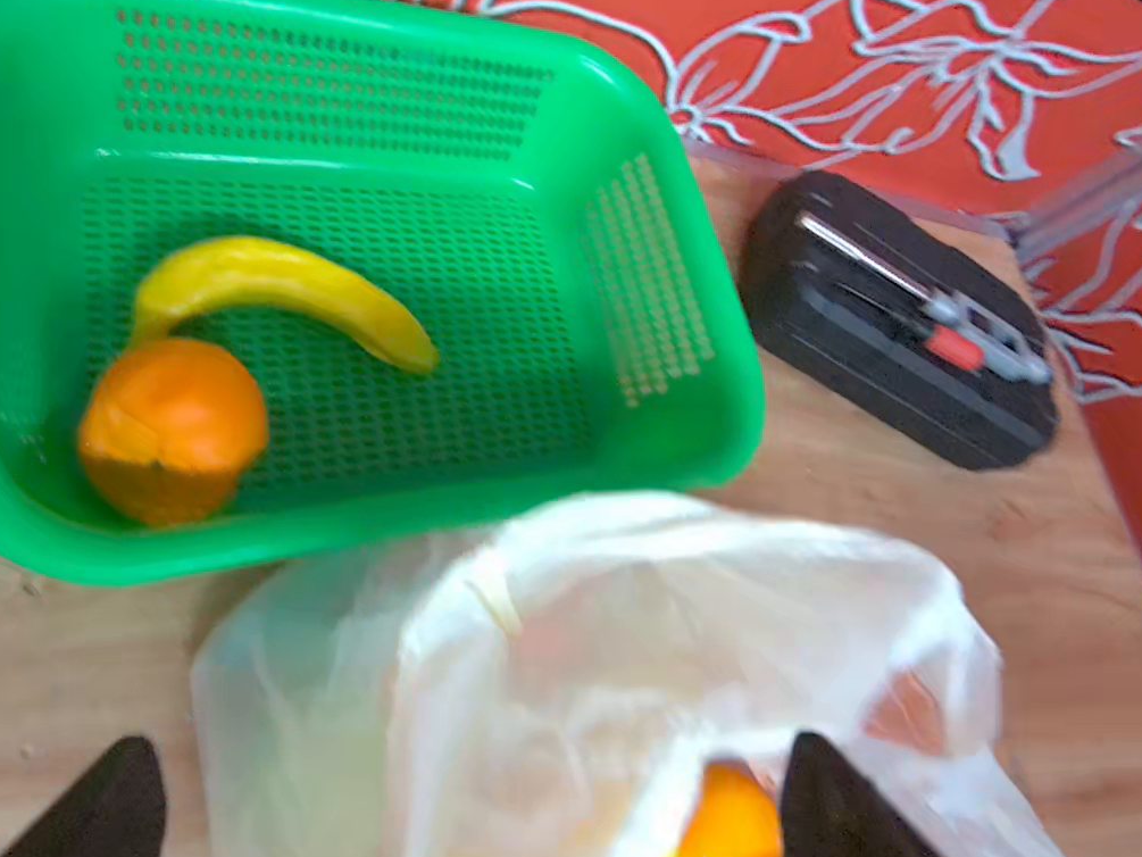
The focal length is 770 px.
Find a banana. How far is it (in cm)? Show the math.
Pixel: (281, 286)
Edge pixels: (139, 286), (411, 313)
Size in the image = sqrt((411 - 139)^2 + (313 - 286)^2) = 273 px
Real size: about 13.6 cm
Depth = focal length * real size / size in the image = 770 * 13.6 / 273 = 38.4 cm
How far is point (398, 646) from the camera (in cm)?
21.2
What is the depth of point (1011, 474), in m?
0.622
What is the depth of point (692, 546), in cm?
22.7
